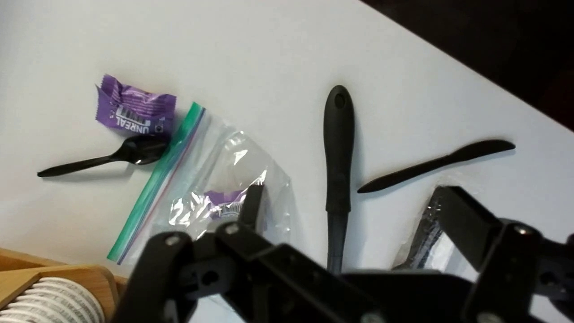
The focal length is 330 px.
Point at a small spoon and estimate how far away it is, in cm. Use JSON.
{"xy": [119, 155], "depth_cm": 31.7}
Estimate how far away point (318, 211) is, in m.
0.340
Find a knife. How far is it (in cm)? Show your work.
Pixel: (440, 163)
Edge pixels: (362, 186), (508, 141)
Apparent size = √((508 - 362)² + (186 - 141)²) = 153 px
Actual size ≈ 14.9 cm
Distance = focal length × actual size / apparent size = 330 × 14.9 / 153 = 32.1 cm
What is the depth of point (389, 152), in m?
0.328
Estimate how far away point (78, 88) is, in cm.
31.3
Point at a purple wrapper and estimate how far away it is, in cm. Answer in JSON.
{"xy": [134, 107], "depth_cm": 30.4}
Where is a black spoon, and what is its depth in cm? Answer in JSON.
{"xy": [338, 174], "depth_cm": 30.4}
